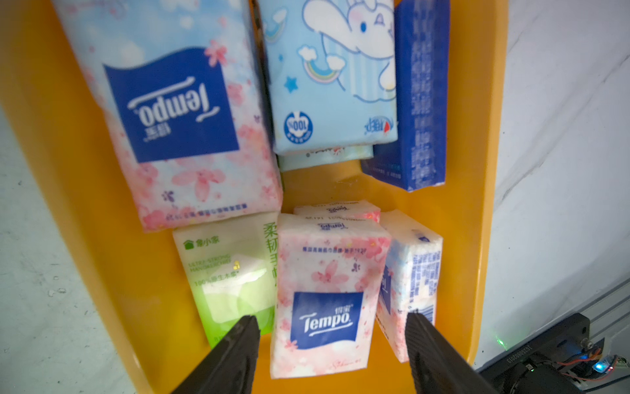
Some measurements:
For pointing at the light green packet at 228,251, the required shift in the wrist image is up.
Counting only the direction the gripper points, the light green packet at 228,251 is ahead of the jaw tips by 26 millimetres.
With respect to the fingers, the light green packet at 228,251 is located on the left.
